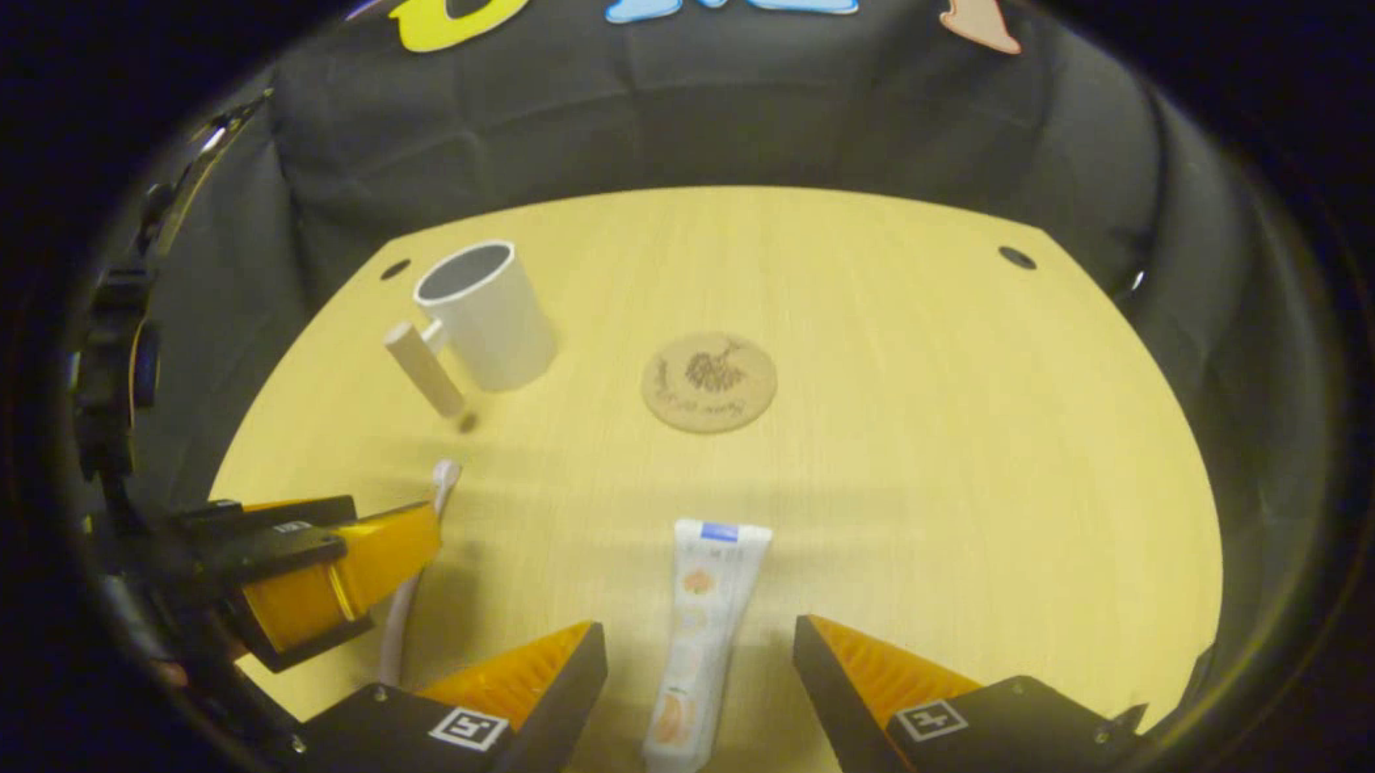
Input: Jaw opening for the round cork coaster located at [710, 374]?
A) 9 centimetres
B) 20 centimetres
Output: A
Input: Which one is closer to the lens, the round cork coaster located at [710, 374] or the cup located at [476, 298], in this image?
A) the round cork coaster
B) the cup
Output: B
